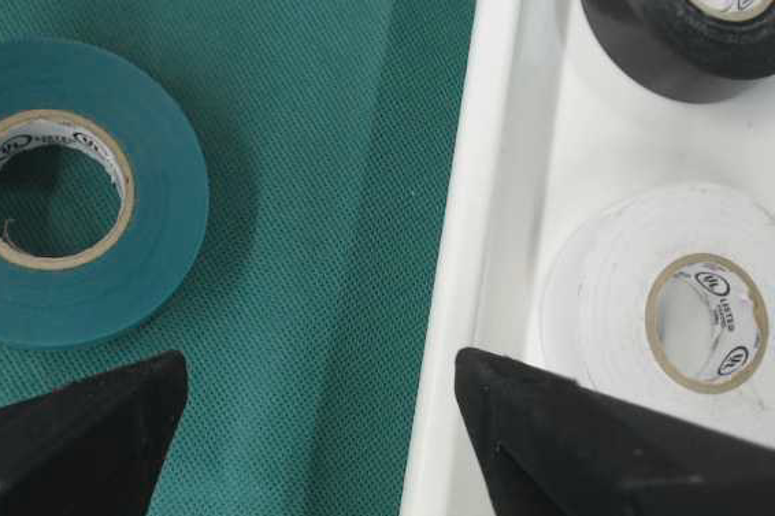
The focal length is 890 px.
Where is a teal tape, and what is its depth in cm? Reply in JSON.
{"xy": [49, 286], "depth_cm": 19.7}
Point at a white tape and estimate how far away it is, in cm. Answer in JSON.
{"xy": [612, 286], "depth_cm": 22.6}
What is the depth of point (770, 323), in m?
0.235
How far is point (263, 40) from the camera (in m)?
0.234
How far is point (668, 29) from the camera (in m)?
0.238
